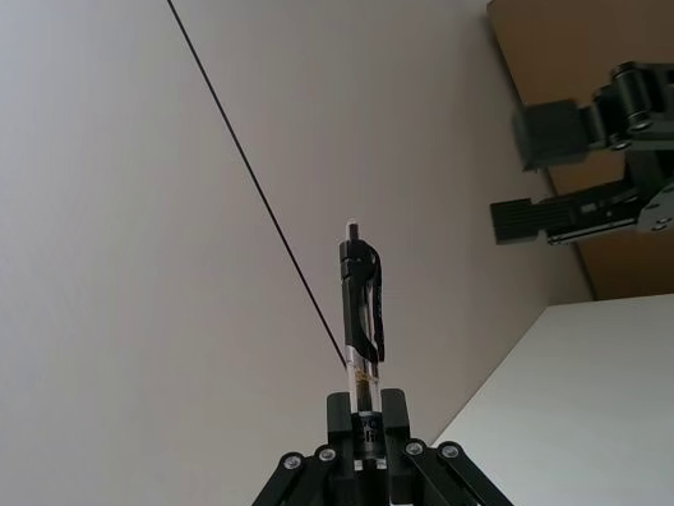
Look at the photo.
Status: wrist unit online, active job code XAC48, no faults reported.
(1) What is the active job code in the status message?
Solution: XAC48
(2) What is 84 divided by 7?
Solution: 84 divided by 7 is 12.
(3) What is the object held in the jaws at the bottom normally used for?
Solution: It is normally used for writing.
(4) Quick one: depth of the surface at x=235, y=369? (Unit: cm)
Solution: 49.6 cm.
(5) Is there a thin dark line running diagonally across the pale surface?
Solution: Yes, there is.
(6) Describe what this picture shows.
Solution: A black gripper at the bottom holds a pen upright in front of a plain pale surface, with another black gripper reaching in from the right.
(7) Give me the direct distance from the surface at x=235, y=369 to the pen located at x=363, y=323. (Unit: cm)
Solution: My estimate is 34.1 cm.
